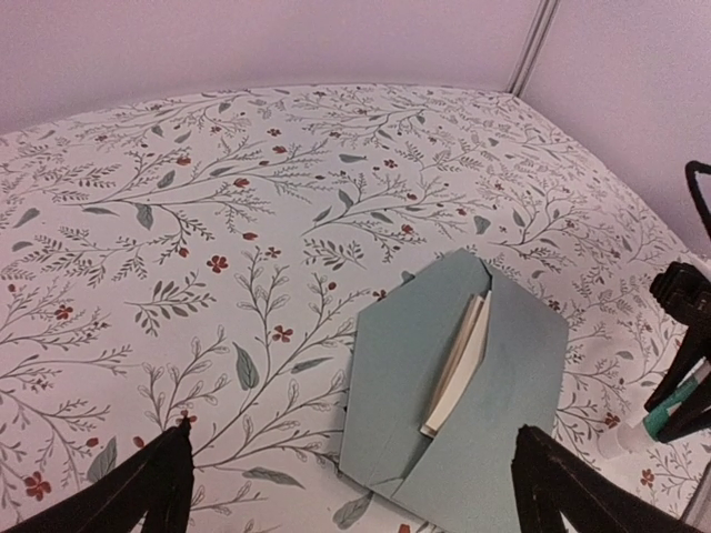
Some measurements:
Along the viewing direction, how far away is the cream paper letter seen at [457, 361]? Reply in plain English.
Looks like 24.6 centimeters.
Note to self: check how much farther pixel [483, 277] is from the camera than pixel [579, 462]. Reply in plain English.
Roughly 24.4 centimeters.
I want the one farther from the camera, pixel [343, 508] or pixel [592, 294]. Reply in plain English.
Farther: pixel [592, 294]
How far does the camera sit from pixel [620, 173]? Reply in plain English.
About 63.2 centimeters from the camera.
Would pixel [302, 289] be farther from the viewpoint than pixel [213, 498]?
yes
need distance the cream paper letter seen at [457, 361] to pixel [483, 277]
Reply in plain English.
The distance is about 9.5 centimeters.
